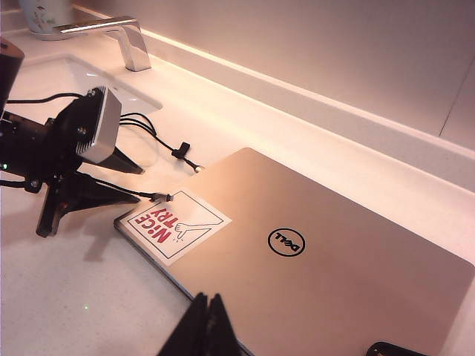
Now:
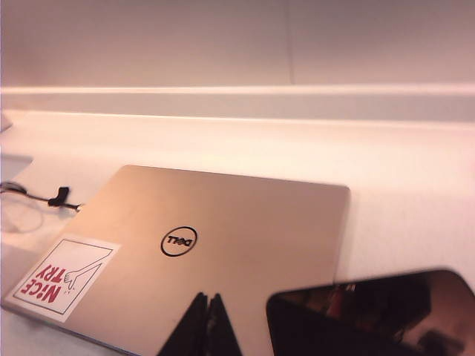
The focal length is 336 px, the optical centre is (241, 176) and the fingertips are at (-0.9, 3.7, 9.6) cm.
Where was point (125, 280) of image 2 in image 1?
[229, 255]
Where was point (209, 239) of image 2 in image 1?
[315, 253]
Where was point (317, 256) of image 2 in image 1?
[427, 324]
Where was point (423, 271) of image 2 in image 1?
out of view
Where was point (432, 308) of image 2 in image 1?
out of view
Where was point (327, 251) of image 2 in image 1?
[440, 324]
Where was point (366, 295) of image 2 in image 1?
out of view
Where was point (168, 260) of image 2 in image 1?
[272, 255]
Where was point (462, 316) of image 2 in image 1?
out of view
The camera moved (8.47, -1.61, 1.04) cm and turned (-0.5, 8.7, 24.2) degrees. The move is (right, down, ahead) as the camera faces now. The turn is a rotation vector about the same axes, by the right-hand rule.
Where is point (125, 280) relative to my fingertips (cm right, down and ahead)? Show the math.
In image 1: (229, 255)
Lens distortion: small
With the camera's turn undone = (229, 255) rotated by (0.5, -8.7, -24.2) degrees = (212, 261)
Parallax in x = 212 − 125 = 87 px
Pixels from centre = 212 − 241 = -29 px
Depth = (focal length × move right − pixels from centre × move ahead) / parallax = (336 × 8.47 − (-29) × 1.04) / 87 = (2845.92 − (-30.16)) / 87 = 2876.08 / 87 = 33.1 cm
Right of the camera = (x − centre x) × depth / focal length = (125 − 241) × 33.1 / 336 = -11.4 cm
Down from the camera = (y − centre y) × depth / focal length = (280 − 176) × 33.1 / 336 = 10.2 cm
From the fingertips = (right, down, depth) − fingertips = (-11.4, 10.2, 33.1) − (-0.9, 3.7, 9.6) = (-10.5, 6.5, 23.5) cm
Between the fingers? no
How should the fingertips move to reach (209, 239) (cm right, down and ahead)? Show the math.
In image 1: (315, 253)
Lens distortion: small
With the camera's turn undone = (315, 253) rotated by (0.5, -8.7, -24.2) degrees = (288, 222)
Parallax in x = 288 − 209 = 79 px
Pixels from centre = 288 − 241 = 47 px
Depth = (focal length × move right − pixels from centre × move ahead) / parallax = (336 × 8.47 − 47 × 1.04) / 79 = (2845.92 − 48.88) / 79 = 2797.04 / 79 = 35.4 cm
Right of the camera = (x − centre x) × depth / focal length = (209 − 241) × 35.4 / 336 = -3.4 cm
Down from the camera = (y − centre y) × depth / focal length = (239 − 176) × 35.4 / 336 = 6.6 cm
From the fingertips = (right, down, depth) − fingertips = (-3.4, 6.6, 35.4) − (-0.9, 3.7, 9.6) = (-2.5, 2.9, 25.8) cm
Between the fingers? no
